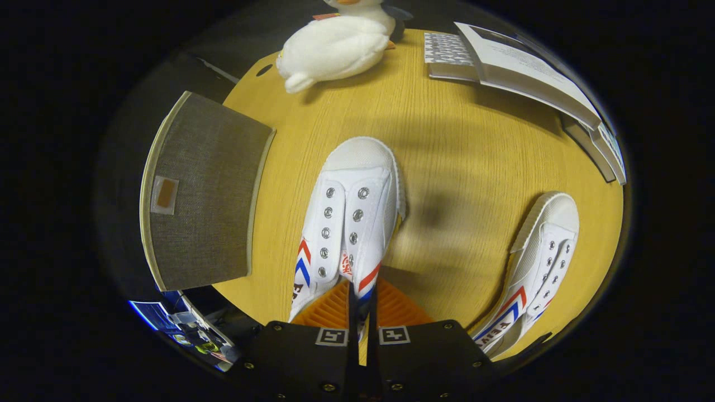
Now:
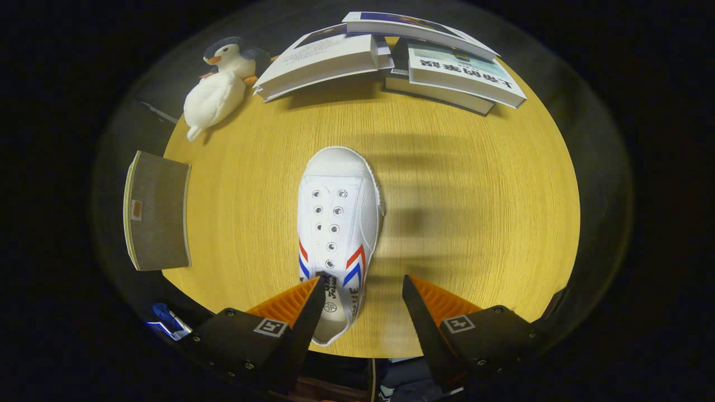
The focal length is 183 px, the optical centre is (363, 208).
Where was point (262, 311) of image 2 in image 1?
on the gripper
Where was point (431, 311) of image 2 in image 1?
on the gripper
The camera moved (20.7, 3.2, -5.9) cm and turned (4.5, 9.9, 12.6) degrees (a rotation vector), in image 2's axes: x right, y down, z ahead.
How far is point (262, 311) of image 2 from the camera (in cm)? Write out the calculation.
Same point in image 1: it moves with the camera, so can't triangulate
Depth: about 8.2 cm
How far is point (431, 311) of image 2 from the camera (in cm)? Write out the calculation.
Same point in image 1: it moves with the camera, so can't triangulate
Depth: about 8.7 cm
